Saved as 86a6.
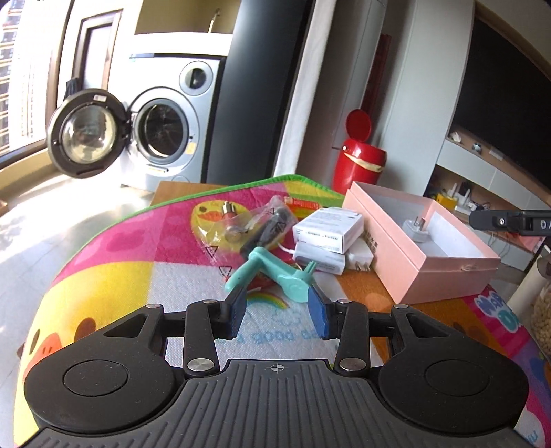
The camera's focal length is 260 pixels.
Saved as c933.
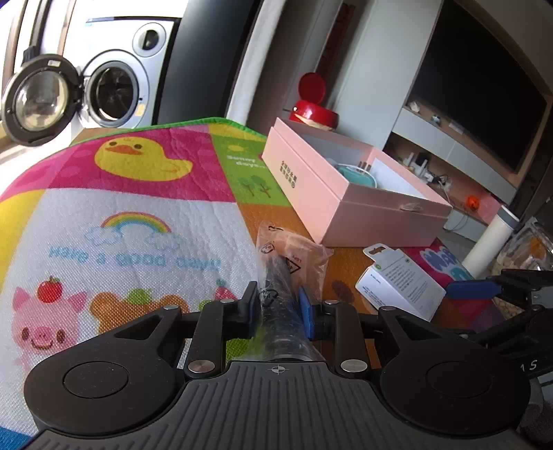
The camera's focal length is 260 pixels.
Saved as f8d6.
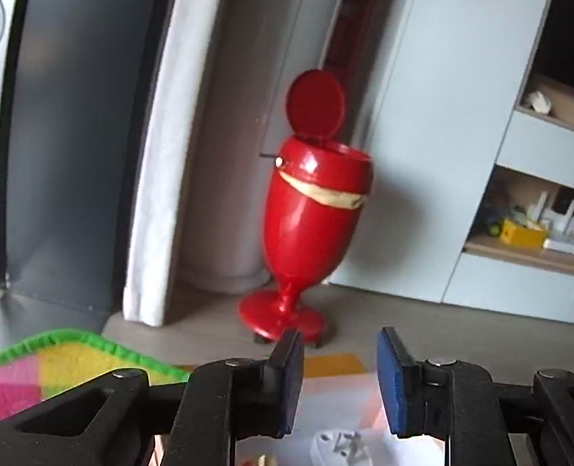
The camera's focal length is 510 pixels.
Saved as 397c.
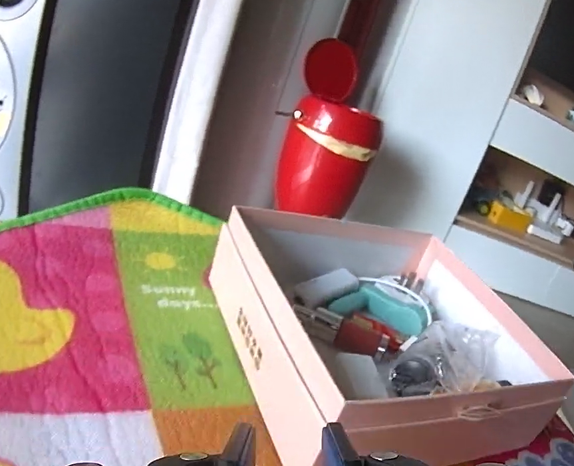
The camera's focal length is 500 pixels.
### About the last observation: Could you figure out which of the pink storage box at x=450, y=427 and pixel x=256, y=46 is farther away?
Pixel x=256, y=46.

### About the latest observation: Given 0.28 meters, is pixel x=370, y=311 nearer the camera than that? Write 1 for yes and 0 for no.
0

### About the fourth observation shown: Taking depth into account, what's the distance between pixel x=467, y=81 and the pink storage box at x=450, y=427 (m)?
1.613 meters.

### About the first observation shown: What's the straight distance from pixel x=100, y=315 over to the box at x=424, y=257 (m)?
0.305 meters.

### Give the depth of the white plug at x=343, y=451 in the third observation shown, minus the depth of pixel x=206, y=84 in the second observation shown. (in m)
-0.714 meters.

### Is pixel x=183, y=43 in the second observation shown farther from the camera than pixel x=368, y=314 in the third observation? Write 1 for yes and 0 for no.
0

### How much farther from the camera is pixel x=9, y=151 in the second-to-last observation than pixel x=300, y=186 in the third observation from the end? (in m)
0.859 meters.

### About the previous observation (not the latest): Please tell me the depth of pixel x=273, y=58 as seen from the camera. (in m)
1.300 meters.

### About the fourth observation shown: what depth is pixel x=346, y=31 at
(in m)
1.685 meters.

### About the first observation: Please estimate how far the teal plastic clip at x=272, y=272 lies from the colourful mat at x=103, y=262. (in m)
0.171 meters.

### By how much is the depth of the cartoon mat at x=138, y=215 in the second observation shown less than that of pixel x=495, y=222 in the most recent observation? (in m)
1.774 meters.

